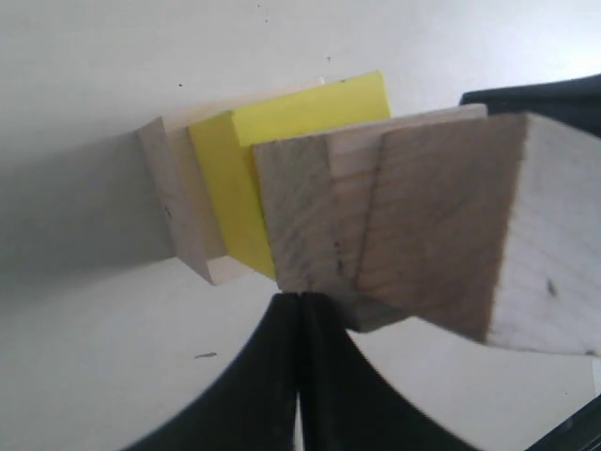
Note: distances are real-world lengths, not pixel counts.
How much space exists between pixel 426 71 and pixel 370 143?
27.2 cm

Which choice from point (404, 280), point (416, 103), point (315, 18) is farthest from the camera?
point (416, 103)

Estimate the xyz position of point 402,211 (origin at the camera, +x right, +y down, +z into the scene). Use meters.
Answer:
(0.022, 0.002, 0.099)

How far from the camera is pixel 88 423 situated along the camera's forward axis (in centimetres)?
26.3

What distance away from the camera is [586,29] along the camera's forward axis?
43.0 centimetres

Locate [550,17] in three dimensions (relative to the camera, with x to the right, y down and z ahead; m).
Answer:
(0.220, -0.163, 0.408)

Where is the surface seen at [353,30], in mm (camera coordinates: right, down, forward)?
(38, -120, 320)

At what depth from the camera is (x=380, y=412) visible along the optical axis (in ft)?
0.223

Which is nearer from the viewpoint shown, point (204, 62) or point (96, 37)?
point (96, 37)

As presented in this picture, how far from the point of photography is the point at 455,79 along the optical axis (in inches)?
14.35

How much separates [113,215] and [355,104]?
0.163 m

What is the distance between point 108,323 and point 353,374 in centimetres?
22.1

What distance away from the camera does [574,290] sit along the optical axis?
0.271 ft

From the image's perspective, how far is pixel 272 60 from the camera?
0.295m

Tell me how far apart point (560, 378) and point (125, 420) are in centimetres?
39.8

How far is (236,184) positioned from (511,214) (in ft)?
0.342

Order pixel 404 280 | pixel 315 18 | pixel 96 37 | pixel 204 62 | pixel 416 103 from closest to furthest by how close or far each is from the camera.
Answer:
pixel 404 280
pixel 96 37
pixel 204 62
pixel 315 18
pixel 416 103

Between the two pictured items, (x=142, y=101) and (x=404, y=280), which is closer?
(x=404, y=280)

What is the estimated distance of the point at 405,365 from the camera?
363 mm

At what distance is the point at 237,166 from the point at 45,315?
164 mm

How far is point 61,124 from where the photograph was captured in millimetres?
246

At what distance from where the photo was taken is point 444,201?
0.293 ft

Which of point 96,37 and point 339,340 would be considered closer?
point 339,340
